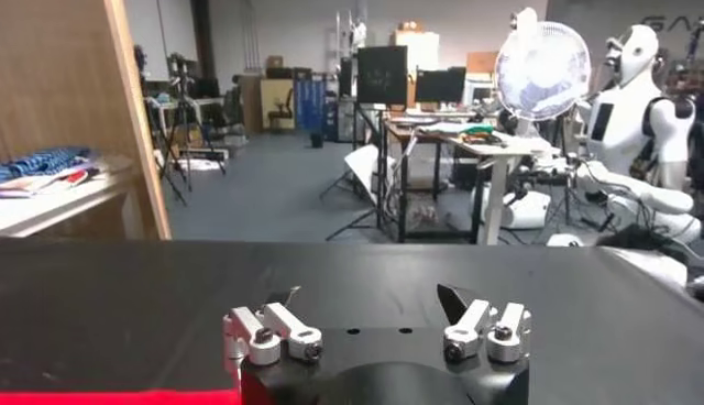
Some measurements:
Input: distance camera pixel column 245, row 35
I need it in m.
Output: It's about 6.860 metres away.
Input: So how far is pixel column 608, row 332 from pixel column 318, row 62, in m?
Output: 7.356 metres or so.
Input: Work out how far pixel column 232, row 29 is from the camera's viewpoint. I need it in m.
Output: Looks like 6.822 metres.
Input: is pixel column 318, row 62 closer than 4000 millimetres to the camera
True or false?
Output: false
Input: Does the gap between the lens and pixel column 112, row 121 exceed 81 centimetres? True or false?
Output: true
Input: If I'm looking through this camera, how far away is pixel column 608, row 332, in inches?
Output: About 15.8 inches from the camera.
